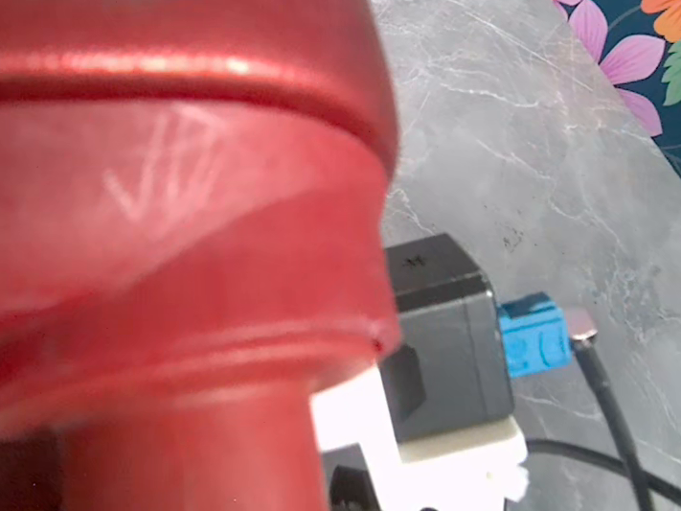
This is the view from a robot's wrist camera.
pixel (465,498) camera depth ... 14.8 cm
closer to viewer pixel (377,187) vs pixel (559,341) ... pixel (377,187)
pixel (650,50) depth ... 56.4 cm
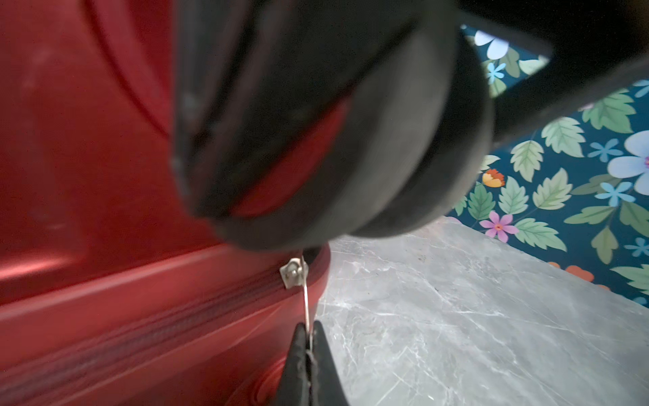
pixel (407,368) camera depth ... 20.6 cm
closer to viewer pixel (272,385) vs pixel (352,358) ... pixel (272,385)
pixel (489,360) depth ... 22.4 cm
